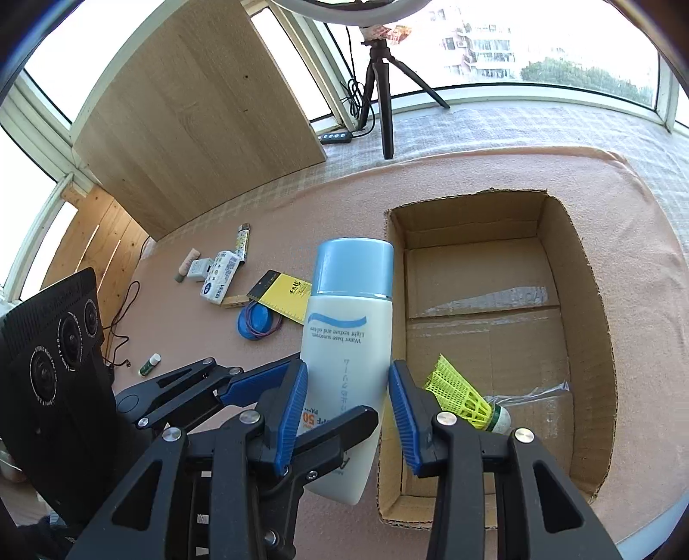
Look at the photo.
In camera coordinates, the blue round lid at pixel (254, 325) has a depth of 305 mm.
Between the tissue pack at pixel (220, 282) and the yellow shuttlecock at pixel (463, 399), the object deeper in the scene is the tissue pack.
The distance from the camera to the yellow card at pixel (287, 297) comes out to 312 mm.
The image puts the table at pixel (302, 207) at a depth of 386 mm.
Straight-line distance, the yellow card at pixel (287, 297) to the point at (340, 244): 194 mm.
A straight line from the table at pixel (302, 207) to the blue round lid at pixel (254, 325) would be 194 mm long.
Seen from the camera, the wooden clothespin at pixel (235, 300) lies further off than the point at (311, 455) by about 257 mm.
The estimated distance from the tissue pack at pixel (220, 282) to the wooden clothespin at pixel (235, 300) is 35 mm.
